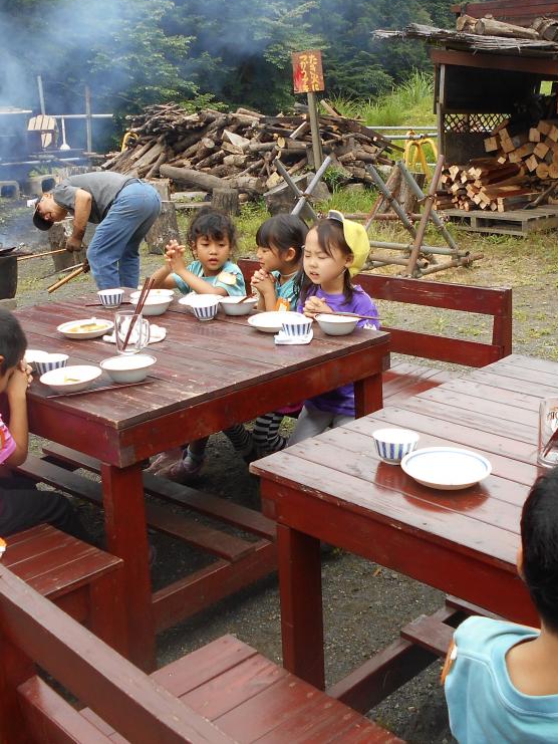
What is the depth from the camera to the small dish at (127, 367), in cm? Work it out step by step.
Opposite edges: (100, 366), (155, 363)
True size parallel to the image plane ≈ 20.0 cm
Size in pixels = √((155 − 100)² + (366 − 363)²) = 55 px
Focal length ≈ 850 px
Depth = focal length × true size / size in pixels = 850 × 20.0 / 55 = 309.1 cm
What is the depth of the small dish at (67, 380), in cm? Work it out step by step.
Opposite edges: (39, 382), (102, 371)
True size parallel to the image plane ≈ 23.4 cm
Size in pixels = √((102 − 39)² + (382 − 371)²) = 64 px
Depth = focal length × true size / size in pixels = 850 × 23.4 / 64 = 310.8 cm
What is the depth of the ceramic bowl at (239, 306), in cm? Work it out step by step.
Opposite edges: (220, 304), (257, 304)
True size parallel to the image plane ≈ 18.2 cm
Size in pixels = 257 − 220 = 37 px
Depth = focal length × true size / size in pixels = 850 × 18.2 / 37 = 418.1 cm
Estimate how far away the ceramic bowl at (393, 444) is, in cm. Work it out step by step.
Opposite edges: (372, 438), (419, 438)
True size parallel to the image plane ≈ 12.6 cm
Size in pixels = 419 − 372 = 47 px
Depth = focal length × true size / size in pixels = 850 × 12.6 / 47 = 227.9 cm
